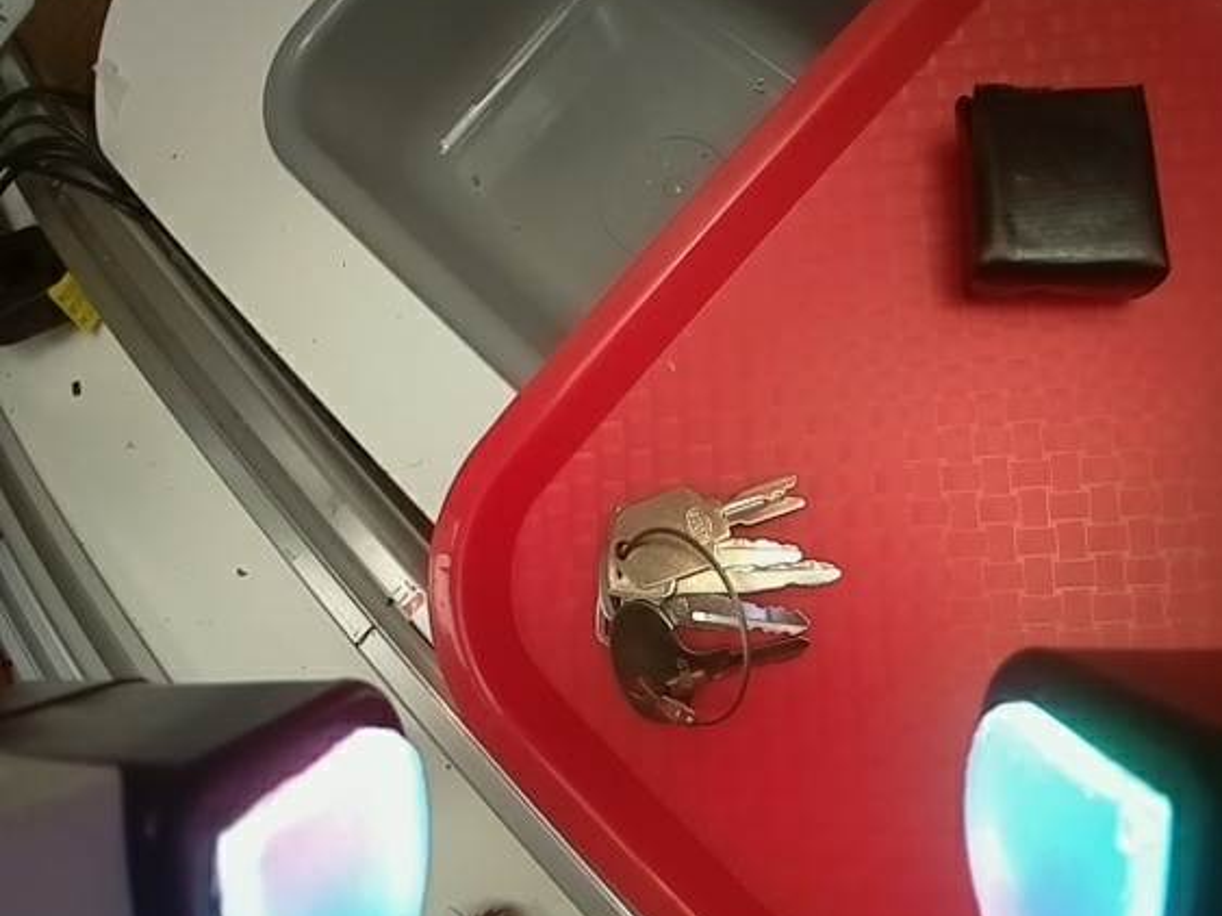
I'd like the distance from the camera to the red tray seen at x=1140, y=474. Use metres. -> 0.174 metres
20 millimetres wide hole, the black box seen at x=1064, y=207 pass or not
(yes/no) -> no
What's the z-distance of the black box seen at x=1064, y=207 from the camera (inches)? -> 6.4 inches
